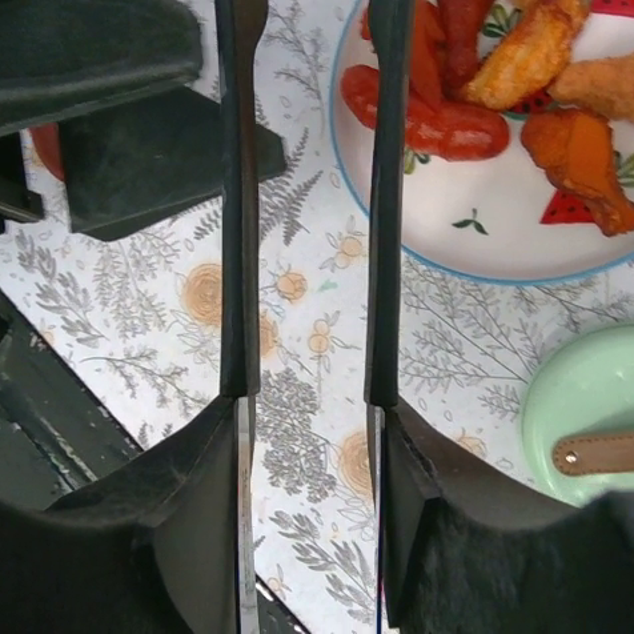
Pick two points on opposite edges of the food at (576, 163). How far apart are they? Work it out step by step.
Physical size ~ 6.4 cm
Endpoints: (557, 111), (604, 234)
Apparent size = sqrt((604 - 557)**2 + (234 - 111)**2) = 132 px
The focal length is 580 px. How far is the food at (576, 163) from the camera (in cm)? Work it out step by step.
Distance from the camera = focal length * physical size / apparent size = 580 * 6.4 / 132 = 28.1 cm
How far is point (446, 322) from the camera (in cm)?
32.3
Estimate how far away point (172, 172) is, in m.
0.18
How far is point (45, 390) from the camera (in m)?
0.42
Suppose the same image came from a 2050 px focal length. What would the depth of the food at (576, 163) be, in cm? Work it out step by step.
Distance from the camera = focal length * physical size / apparent size = 2050 * 6.4 / 132 = 99.4 cm
